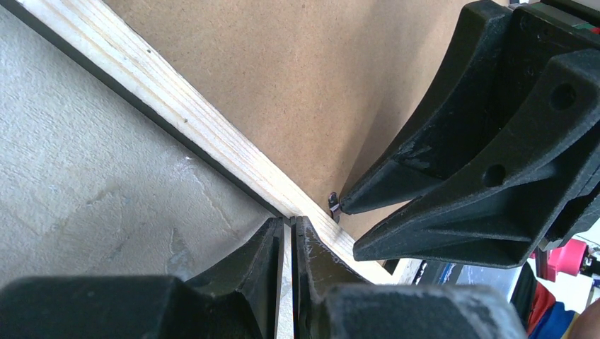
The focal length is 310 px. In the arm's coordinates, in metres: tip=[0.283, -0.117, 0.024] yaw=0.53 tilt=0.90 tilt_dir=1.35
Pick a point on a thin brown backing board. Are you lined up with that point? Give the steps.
Thin brown backing board: pixel (313, 70)
Where the gripper would land if it went straight down: (270, 215)
Error right in the image ≈ 0.022 m
Error up in the image ≈ 0.074 m
Image right, in the arm's axes = (cos(yaw), sin(yaw)) = (cos(0.53), sin(0.53)) = (0.863, 0.506)
Image up, in the arm's axes = (-sin(yaw), cos(yaw)) = (-0.506, 0.863)
Move = error right × image right + error up × image up = 0.022 × (0.863, 0.506) + 0.074 × (-0.506, 0.863) = (-0.018, 0.075) m
Goal = tip + move = (0.283, -0.117) + (-0.018, 0.075) = (0.265, -0.042) m
Distance to move = √((-0.018)² + 0.075²) = 0.077 m
Lined up (within 0.02 m)? 0.077 ≥ 0.02, so no
